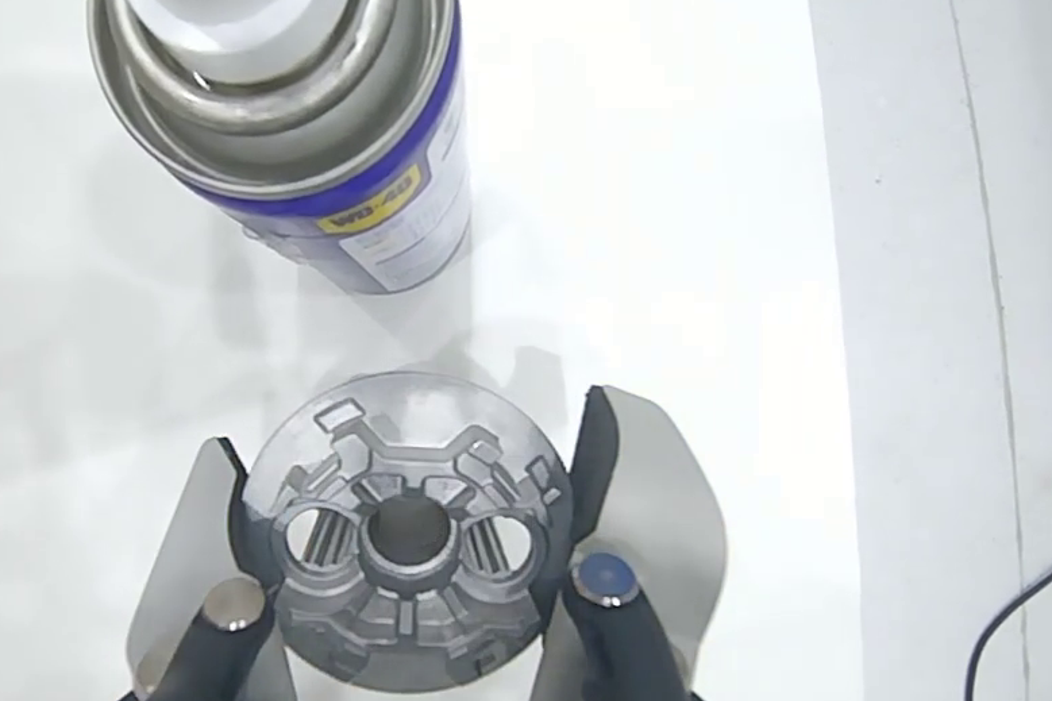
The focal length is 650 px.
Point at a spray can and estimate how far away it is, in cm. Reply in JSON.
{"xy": [273, 22], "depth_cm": 6.3}
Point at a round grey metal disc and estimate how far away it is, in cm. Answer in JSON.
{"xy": [459, 557], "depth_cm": 10.4}
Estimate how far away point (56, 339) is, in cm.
18.2
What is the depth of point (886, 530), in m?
0.76
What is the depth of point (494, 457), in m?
0.10
